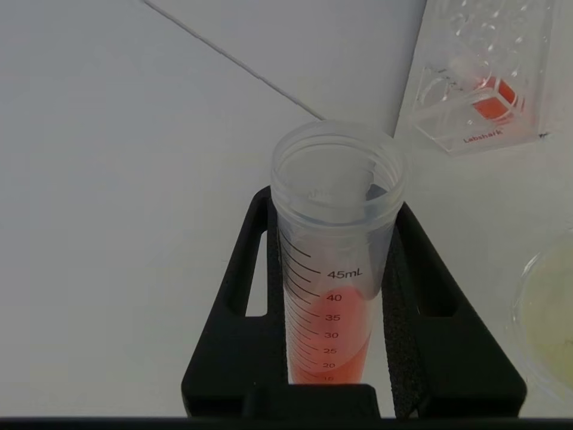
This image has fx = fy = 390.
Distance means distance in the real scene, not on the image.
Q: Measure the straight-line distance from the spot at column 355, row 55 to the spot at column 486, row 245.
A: 28.5 cm
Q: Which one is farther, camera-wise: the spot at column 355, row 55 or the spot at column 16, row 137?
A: the spot at column 355, row 55
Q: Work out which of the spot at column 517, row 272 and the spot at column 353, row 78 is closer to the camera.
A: the spot at column 517, row 272
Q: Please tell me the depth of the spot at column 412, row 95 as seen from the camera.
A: 49.0 cm
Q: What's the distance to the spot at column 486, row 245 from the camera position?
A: 33.7 cm
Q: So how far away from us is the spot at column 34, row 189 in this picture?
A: 30.5 cm
